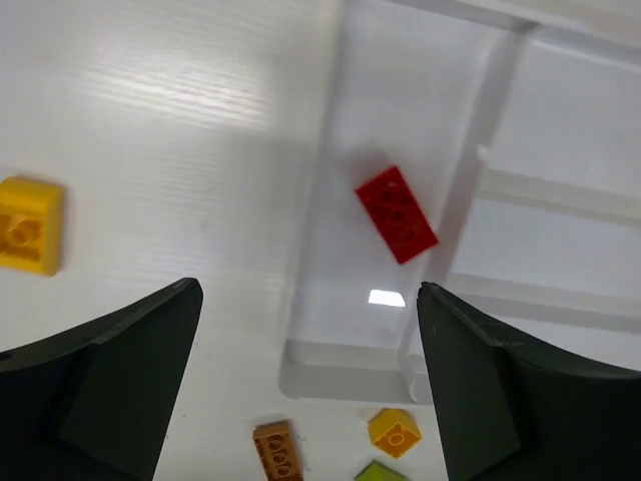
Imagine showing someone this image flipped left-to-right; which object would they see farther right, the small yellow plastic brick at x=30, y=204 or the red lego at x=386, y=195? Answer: the small yellow plastic brick
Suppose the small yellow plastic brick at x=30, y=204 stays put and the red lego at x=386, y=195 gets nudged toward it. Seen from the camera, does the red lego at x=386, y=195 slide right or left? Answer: left
